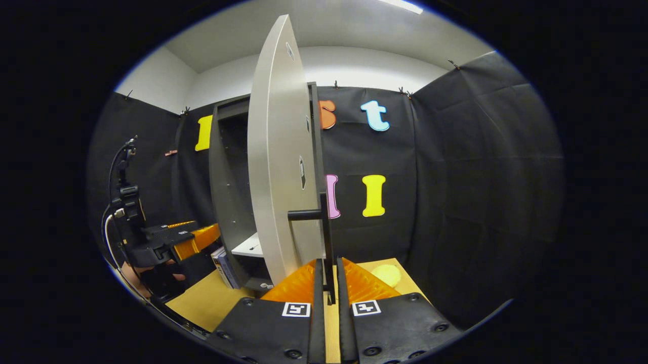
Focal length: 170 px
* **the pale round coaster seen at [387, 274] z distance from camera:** 61.8 centimeters
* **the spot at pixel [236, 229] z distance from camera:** 48.3 centimeters
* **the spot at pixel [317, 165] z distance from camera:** 46.7 centimeters
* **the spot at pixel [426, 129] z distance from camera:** 94.7 centimeters
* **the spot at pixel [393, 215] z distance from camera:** 113.3 centimeters
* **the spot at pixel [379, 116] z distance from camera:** 108.0 centimeters
